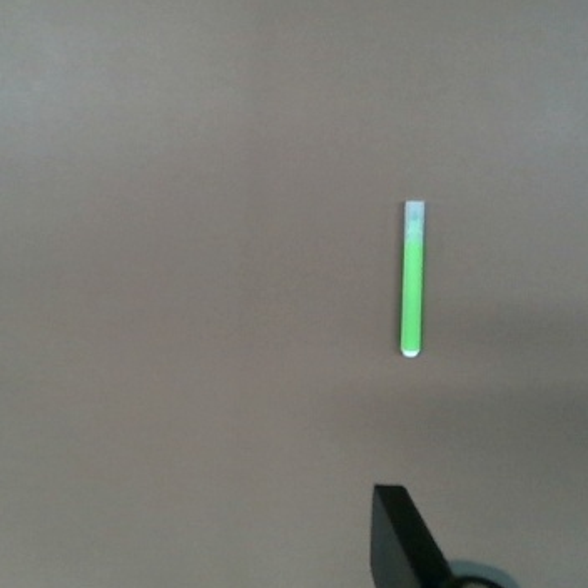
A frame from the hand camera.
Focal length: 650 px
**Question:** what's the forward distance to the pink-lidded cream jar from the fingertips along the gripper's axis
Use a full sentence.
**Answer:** This image doesn't seem to have a pink-lidded cream jar in it.

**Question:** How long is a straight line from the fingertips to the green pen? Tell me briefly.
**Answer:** Roughly 41.8 cm.

